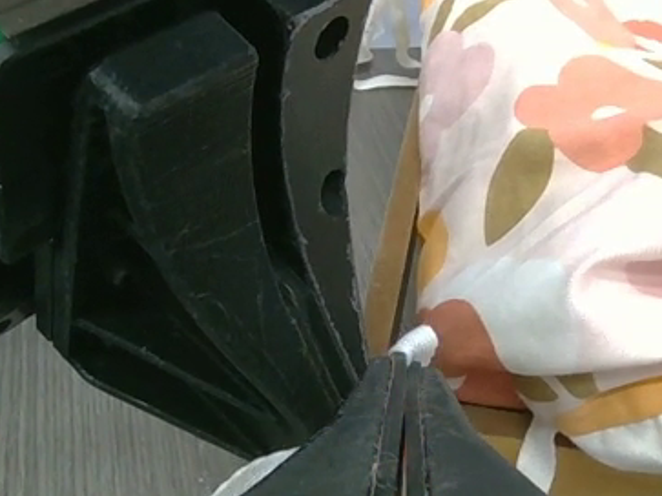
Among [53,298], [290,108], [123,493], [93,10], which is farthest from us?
[123,493]

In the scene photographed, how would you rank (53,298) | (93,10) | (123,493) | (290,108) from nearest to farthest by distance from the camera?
(93,10)
(290,108)
(53,298)
(123,493)

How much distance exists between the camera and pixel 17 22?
0.104m

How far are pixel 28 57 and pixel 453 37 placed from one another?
8.19 inches

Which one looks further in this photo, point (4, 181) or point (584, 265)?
point (584, 265)

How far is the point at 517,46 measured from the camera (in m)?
0.253

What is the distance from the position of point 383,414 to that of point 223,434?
0.081m

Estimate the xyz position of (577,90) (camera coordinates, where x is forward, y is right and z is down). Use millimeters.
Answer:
(224, 72, -46)

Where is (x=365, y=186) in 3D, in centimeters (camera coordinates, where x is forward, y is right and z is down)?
(45.5, 2.1, -3.5)

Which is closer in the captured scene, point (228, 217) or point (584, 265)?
point (228, 217)

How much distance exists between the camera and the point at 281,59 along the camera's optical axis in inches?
4.80

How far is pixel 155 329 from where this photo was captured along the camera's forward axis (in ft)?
0.549

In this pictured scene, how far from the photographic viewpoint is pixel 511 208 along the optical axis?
209mm

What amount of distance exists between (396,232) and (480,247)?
0.043 m

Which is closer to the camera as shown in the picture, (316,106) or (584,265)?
(316,106)

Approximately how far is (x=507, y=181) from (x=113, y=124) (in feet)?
0.426

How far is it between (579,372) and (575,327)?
11 millimetres

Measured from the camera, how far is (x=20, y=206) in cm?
12.5

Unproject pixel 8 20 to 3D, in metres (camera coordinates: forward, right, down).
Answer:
(0.104, -0.040, -0.028)

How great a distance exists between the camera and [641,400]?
0.169 m

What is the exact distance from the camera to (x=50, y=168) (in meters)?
0.122

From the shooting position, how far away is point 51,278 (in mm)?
154

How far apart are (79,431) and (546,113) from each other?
0.716ft
